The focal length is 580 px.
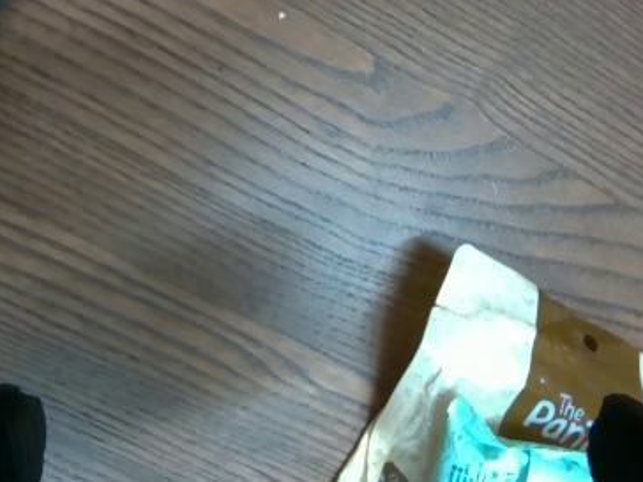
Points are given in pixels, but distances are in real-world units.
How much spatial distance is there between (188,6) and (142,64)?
0.098ft

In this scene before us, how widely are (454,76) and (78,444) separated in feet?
0.719

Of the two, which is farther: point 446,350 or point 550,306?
point 550,306

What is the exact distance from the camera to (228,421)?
241 millimetres

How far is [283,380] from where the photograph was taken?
0.244 m

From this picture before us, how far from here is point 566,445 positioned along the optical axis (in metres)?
0.229

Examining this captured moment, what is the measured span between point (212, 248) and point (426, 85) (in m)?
0.115

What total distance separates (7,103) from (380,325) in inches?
6.88

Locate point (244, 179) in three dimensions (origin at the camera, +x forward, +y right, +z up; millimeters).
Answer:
(235, -32, 25)

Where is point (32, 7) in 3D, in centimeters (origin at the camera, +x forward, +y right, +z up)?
(21.4, -11.1, 9.0)

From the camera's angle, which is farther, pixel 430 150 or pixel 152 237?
pixel 430 150

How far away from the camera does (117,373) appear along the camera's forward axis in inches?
9.08

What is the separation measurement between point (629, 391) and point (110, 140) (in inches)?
9.41

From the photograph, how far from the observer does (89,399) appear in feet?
0.752

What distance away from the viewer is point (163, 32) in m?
0.224

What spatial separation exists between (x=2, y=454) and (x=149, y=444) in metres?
0.158

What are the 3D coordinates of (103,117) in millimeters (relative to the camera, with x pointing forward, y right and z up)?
(222, -86, 49)

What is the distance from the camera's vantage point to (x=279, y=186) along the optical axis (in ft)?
0.780

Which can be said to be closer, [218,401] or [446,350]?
[446,350]

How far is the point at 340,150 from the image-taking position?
0.794 ft

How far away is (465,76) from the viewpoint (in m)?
0.251
